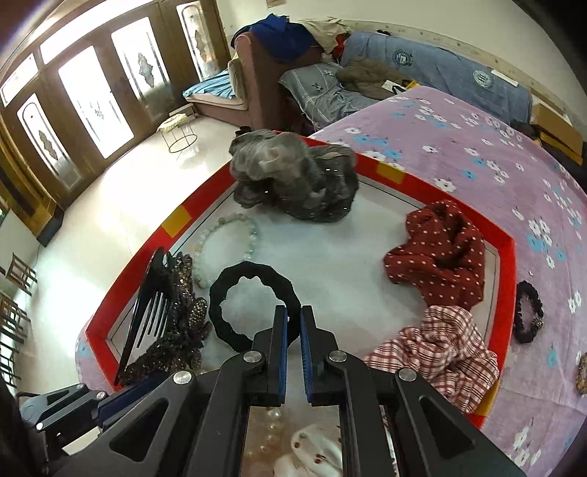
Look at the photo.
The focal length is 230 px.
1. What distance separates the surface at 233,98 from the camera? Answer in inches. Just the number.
59.7
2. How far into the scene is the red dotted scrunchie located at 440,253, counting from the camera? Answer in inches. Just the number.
4.9
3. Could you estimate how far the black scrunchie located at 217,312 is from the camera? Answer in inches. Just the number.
5.0
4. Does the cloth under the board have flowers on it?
Yes, the cloth has a pattern of small flowers.
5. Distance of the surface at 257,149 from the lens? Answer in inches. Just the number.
5.1
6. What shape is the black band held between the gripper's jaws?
It is shaped like a ring.
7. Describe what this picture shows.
A black gripper holds a dark band above a white board with a red and yellow border, which has scrunchies, beaded bracelets and a black fork on it and rests on a purple flowered cloth.
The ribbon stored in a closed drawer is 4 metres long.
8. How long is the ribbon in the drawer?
4 metres
